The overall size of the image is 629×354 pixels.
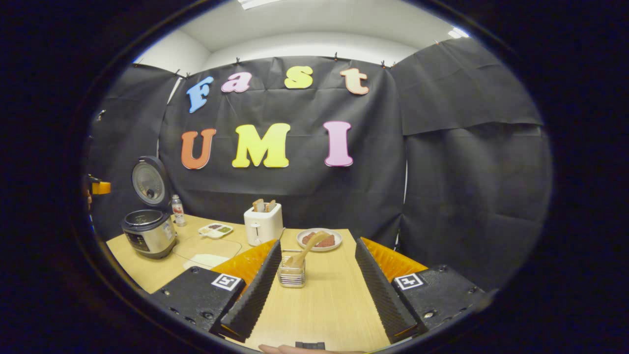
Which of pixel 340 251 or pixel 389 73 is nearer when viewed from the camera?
pixel 340 251

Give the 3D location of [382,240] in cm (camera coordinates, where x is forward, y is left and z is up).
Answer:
(93.1, -46.7, -46.7)

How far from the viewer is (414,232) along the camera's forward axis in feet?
2.554

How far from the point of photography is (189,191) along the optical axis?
33.39 inches

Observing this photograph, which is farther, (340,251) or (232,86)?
(232,86)

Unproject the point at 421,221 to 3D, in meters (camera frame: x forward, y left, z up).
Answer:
(0.744, -0.632, -0.276)

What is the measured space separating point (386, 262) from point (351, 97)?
1.062 m

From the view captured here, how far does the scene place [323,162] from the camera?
887 mm

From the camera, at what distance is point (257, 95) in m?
0.871

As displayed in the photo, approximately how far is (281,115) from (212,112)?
51.5 cm

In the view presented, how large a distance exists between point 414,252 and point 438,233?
0.780 ft

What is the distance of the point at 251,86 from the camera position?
2.835 ft

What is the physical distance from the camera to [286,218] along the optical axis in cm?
89.6

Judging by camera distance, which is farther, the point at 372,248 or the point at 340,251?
the point at 340,251

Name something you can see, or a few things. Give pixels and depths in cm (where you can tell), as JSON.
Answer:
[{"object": "clear chopstick holder", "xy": [291, 274]}, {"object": "pale wooden spoon", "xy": [305, 250], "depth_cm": 38.6}]

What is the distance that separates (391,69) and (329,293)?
1.586 metres

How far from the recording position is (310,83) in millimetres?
882

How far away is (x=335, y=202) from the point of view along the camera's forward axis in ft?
2.975
